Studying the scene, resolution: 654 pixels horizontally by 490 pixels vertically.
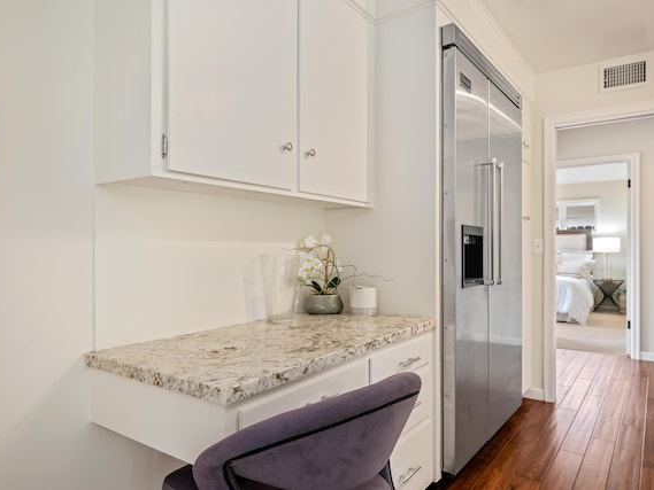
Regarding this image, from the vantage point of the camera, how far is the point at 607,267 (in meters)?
8.25

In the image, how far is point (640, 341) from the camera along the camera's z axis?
4.71 meters

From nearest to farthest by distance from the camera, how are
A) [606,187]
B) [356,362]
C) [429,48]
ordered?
[356,362] < [429,48] < [606,187]

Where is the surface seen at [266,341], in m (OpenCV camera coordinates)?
(-0.21, 0.34, 1.54)

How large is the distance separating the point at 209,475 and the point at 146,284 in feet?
2.82

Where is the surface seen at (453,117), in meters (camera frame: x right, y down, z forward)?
(0.59, -0.59, 2.08)

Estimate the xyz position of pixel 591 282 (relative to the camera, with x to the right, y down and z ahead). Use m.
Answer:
(4.68, 0.67, 7.95)

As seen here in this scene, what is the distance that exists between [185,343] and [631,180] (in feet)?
16.2

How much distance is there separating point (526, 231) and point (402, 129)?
5.51 ft

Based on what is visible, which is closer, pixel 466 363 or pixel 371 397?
pixel 371 397

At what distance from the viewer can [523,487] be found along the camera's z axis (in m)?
2.16

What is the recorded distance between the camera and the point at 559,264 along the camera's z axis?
26.4ft

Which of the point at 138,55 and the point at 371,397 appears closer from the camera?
the point at 371,397

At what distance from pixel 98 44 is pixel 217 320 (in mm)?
1069

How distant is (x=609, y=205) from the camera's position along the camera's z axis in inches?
324

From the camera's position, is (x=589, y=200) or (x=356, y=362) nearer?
(x=356, y=362)

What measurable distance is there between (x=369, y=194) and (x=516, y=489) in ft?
5.20

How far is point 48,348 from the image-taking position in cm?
130

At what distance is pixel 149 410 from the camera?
119cm

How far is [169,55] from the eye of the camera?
1262 millimetres

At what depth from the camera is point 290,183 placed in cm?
172

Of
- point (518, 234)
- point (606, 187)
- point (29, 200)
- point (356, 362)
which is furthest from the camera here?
point (606, 187)

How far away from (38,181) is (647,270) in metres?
5.44
